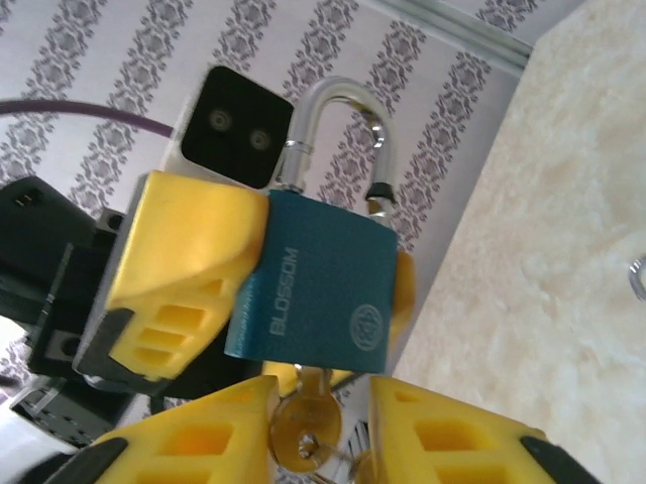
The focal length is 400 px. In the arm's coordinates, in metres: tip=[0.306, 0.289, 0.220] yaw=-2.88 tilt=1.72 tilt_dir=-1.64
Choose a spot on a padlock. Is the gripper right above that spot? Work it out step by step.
Padlock: at (318, 287)
Going straight down, the gripper lands at: (325, 396)
Gap right in the picture ~ 0.025 m
Gap up in the picture ~ -0.009 m, after correcting for the viewing angle (in raw pixels, the point is above the landing spot)
Picture right, in the arm's axes = (cos(yaw), sin(yaw)) = (cos(-2.88), sin(-2.88)) = (-0.966, -0.259)
Picture up, in the arm's axes = (-sin(yaw), cos(yaw)) = (0.259, -0.966)
Move = gap right * picture right + gap up * picture up = 0.025 * (-0.966, -0.259) + (-0.009) * (0.259, -0.966) = (-0.026, 0.002) m
Goal = tip + move = (0.306, 0.289) + (-0.026, 0.002) = (0.280, 0.291) m
Length of the move = sqrt((-0.026)**2 + 0.002**2) = 0.026 m
Lined up (within 0.02 m)? 0.026 >= 0.02, so no
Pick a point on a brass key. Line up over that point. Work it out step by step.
Brass key: at (300, 429)
Going straight down, the gripper lands at: (325, 396)
Gap right in the picture ~ -0.004 m
Gap up in the picture ~ -0.011 m
Picture right, in the arm's axes = (cos(yaw), sin(yaw)) = (cos(-2.88), sin(-2.88)) = (-0.966, -0.259)
Picture up, in the arm's axes = (-sin(yaw), cos(yaw)) = (0.259, -0.966)
Move = gap right * picture right + gap up * picture up = -0.004 * (-0.966, -0.259) + (-0.011) * (0.259, -0.966) = (0.001, 0.012) m
Goal = tip + move = (0.306, 0.289) + (0.001, 0.012) = (0.307, 0.301) m
Length of the move = sqrt(0.001**2 + 0.012**2) = 0.012 m
Lined up before the move (within 0.02 m)? 0.012 < 0.02, so yes
